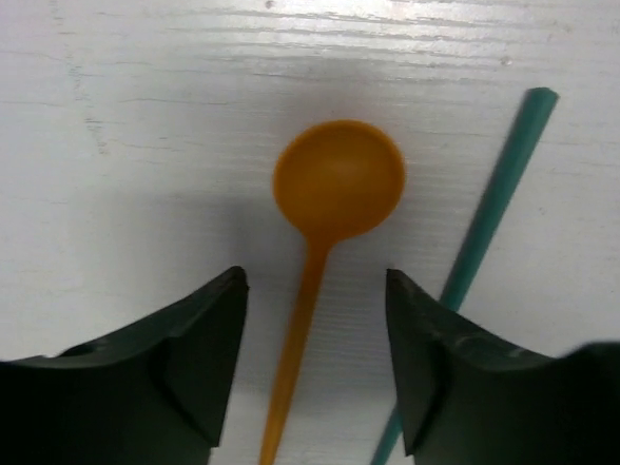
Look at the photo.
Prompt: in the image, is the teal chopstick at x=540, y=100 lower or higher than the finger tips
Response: In the image, the teal chopstick at x=540, y=100 appears higher than the finger tips.

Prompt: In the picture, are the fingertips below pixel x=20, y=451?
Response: No.

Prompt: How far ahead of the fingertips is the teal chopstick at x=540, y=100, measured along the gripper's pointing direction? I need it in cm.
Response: Around 3.3 centimeters forward.

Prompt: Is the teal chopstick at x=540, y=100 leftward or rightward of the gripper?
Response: Right, no doubt.

